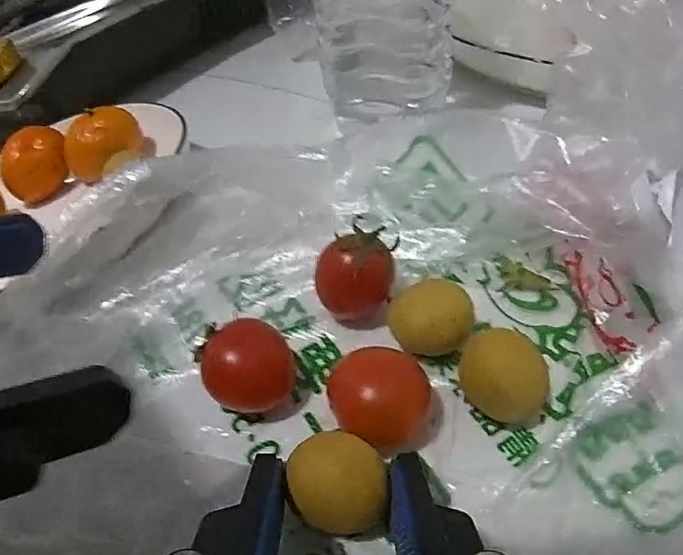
Question: What depth does the camera see the printed plastic bag at x=630, y=455 at (centimetres)? Answer in JSON.
Answer: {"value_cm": 12.1}

Question: I want the one farther from the camera, point x=268, y=526 or point x=525, y=203. Answer in JSON.
Answer: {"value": "point x=525, y=203"}

Question: Distance from camera: which is greater, point x=659, y=424 or point x=42, y=188? Answer in JSON.
Answer: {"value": "point x=42, y=188"}

Question: Who is nearer to the camera, point x=610, y=98 or point x=48, y=179? Answer in JSON.
Answer: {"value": "point x=610, y=98"}

